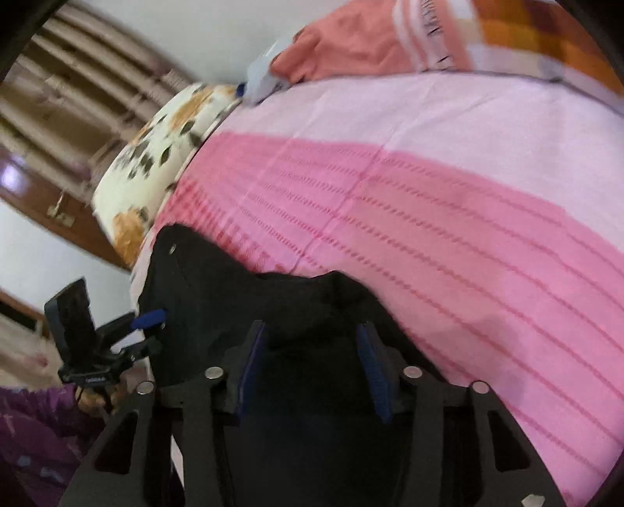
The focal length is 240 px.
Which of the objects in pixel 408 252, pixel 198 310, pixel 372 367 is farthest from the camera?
pixel 198 310

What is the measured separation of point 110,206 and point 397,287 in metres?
0.809

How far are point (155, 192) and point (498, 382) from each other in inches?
28.53

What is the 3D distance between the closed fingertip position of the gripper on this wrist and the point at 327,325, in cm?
1.0

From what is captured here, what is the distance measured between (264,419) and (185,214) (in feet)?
1.323

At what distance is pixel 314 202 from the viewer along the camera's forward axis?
212 millimetres

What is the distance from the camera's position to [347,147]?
216mm

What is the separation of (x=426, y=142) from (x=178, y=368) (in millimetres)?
326

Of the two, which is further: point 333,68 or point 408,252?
point 333,68

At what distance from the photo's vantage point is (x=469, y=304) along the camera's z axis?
0.361 feet

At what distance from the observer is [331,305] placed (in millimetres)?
141

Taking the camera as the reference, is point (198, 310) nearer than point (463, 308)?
No

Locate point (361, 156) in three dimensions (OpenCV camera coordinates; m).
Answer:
(0.047, -0.097, 0.200)

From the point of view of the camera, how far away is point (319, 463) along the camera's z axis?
102 millimetres

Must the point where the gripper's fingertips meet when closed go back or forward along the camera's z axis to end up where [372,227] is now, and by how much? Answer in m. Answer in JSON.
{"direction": "forward", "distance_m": 0.038}

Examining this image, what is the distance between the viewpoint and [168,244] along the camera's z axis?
276 millimetres

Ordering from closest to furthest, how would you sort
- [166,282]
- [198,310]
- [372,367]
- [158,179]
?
[372,367] < [198,310] < [166,282] < [158,179]

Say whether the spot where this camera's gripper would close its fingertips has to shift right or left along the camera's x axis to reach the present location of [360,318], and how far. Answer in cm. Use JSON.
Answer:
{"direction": "right", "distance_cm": 2.8}

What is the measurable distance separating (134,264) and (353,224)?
2.172 feet

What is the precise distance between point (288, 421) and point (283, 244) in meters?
0.146

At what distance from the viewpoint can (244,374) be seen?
2.94 inches

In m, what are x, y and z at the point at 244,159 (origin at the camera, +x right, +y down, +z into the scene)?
(-0.105, -0.164, 0.346)

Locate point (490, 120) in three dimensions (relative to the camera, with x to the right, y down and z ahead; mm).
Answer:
(152, -121, 132)

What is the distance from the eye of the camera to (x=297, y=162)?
25.5 cm

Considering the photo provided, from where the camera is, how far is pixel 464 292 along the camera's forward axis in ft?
0.374

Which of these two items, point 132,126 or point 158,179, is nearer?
point 158,179

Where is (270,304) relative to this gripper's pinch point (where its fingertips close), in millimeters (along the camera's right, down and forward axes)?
(-28, -9, 31)
